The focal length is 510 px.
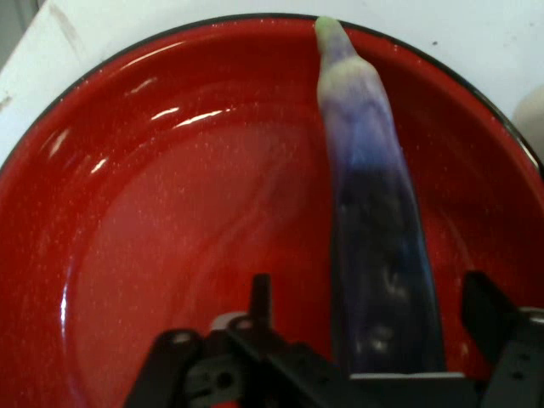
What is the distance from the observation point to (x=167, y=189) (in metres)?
0.236

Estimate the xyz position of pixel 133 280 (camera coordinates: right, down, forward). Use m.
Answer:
(-0.063, 0.035, 0.233)

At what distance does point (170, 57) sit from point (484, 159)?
0.131 m

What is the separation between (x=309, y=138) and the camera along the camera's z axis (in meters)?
0.232

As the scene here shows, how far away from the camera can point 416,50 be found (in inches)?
7.97

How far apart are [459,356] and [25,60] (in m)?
0.243

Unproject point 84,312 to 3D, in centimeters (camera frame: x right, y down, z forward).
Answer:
(-8.4, 4.9, 23.3)

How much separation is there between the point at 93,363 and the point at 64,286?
0.121 ft

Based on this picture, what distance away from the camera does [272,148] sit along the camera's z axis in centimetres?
23.3

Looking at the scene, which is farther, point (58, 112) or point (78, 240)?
point (78, 240)

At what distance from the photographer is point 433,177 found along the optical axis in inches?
8.56

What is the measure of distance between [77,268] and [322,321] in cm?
11.2

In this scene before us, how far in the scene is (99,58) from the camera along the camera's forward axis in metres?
0.254

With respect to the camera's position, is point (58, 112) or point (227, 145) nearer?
point (58, 112)

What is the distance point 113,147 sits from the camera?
22.9cm

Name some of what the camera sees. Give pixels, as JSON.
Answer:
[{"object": "toy eggplant", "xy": [374, 246]}]

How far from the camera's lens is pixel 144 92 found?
21.9 centimetres
